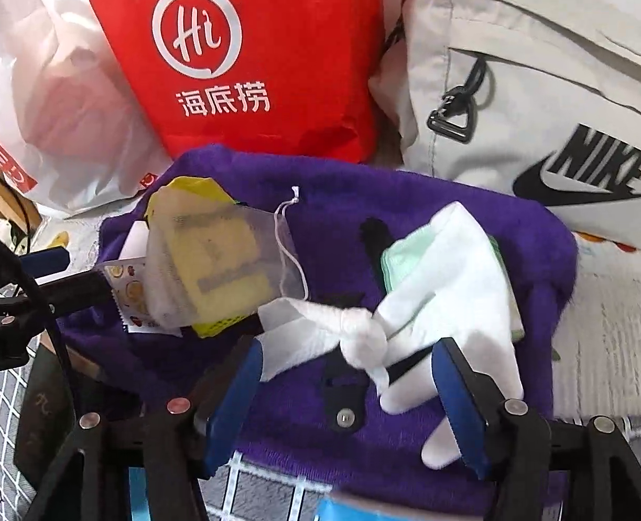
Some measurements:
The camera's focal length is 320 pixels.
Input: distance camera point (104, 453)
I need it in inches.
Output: The depth is 2.2 inches.
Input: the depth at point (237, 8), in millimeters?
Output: 162 millimeters from the camera.
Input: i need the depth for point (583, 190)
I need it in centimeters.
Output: Point (583, 190) sits about 17.5 centimeters away.
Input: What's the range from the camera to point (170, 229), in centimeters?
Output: It's roughly 19.1 centimeters from the lens.
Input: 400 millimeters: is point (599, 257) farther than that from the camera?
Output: nope
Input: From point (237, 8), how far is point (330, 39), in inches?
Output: I get 2.7 inches.
